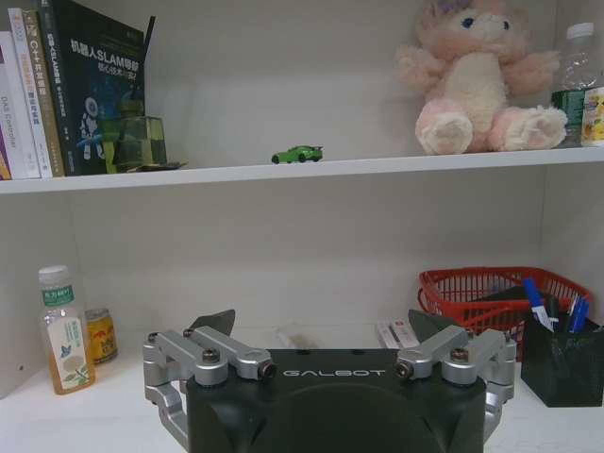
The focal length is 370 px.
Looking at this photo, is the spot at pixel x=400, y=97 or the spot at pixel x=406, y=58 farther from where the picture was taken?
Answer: spot at pixel x=400, y=97
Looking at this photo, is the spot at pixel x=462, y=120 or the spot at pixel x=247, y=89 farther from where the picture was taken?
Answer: spot at pixel x=247, y=89
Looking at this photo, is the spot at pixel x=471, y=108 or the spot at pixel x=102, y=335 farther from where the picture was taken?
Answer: spot at pixel x=102, y=335
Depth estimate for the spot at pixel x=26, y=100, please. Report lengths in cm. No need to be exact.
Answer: 55
